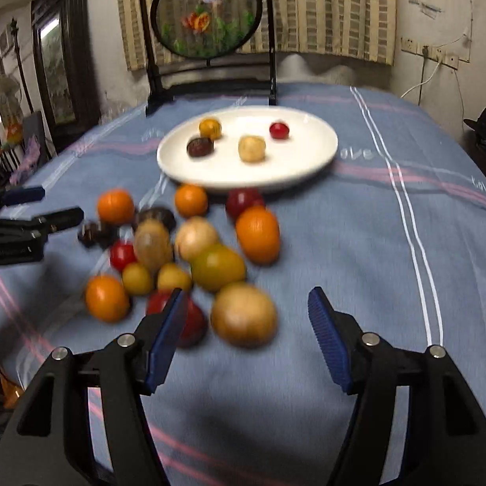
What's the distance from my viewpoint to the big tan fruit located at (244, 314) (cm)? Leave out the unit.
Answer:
14.2
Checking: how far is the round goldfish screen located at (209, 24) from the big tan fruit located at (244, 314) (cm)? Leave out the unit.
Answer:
65.8
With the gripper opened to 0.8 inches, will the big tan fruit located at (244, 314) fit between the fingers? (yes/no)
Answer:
no
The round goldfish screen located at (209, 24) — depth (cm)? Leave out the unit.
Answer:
44.6
